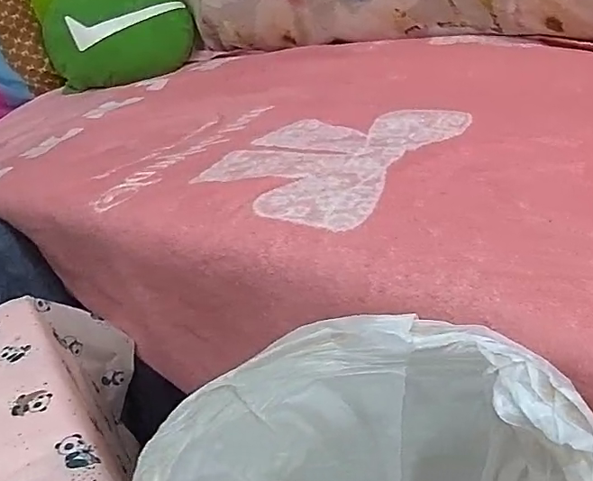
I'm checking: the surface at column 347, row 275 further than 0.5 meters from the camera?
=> no
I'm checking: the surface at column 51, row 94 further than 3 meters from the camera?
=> no
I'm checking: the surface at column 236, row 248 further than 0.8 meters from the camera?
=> no
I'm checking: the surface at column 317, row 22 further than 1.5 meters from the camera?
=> no
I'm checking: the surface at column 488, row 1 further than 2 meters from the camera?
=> no
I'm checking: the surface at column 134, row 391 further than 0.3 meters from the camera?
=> yes
